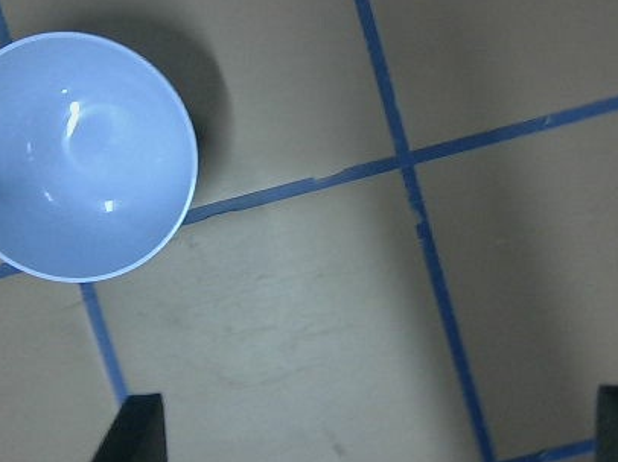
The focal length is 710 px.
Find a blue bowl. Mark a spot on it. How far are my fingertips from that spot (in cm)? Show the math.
Where the fingertips would meet: pixel (375, 406), depth ≈ 16.0 cm
Blue bowl: pixel (70, 151), depth ≈ 47.9 cm
Ahead = object depth - fingertip depth = 47.9 - 16.0 = 31.9 cm
Right of the fingertips ≈ -18.2 cm
Down from the fingertips ≈ -5.9 cm
Total distance = √(ahead² + right² + down²) = √(31.9² + (-18.2)² + (-5.9)²) = 37.2 cm
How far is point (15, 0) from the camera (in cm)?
47.9
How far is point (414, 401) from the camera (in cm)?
50.8
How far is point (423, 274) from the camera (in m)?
0.498
